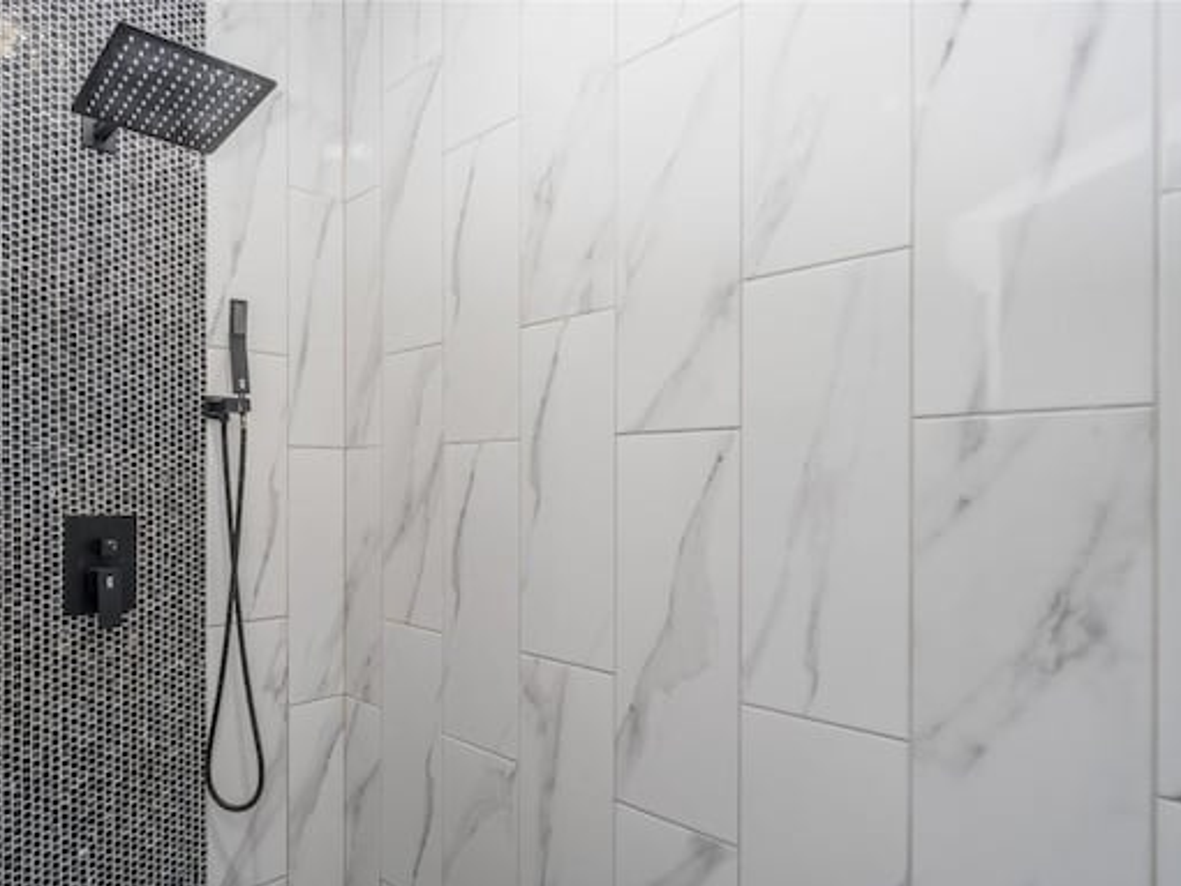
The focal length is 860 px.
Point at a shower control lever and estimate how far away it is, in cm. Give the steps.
Location: (100, 565)
Edges: (100, 514), (102, 628)
Size in the image = sqrt((102 - 100)^2 + (628 - 514)^2) = 114 px
True size: about 20.0 cm
Depth = focal length * true size / size in the image = 860 * 20.0 / 114 = 150.9 cm
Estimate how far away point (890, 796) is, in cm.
105.8
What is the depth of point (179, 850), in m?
1.645
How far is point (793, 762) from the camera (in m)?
1.144
